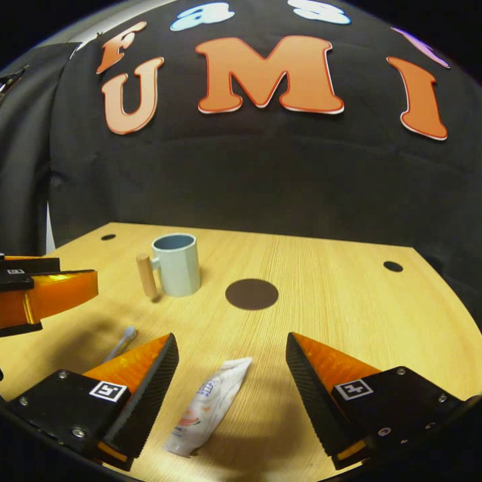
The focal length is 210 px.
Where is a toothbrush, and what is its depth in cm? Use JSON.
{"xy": [122, 345], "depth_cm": 22.8}
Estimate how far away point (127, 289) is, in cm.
35.7
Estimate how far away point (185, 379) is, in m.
0.193
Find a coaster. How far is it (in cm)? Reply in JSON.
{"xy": [252, 293], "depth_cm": 34.4}
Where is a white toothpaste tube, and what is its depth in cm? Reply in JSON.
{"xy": [208, 405], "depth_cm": 15.2}
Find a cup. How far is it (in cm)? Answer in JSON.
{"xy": [177, 264], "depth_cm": 31.2}
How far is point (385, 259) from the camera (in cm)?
42.7
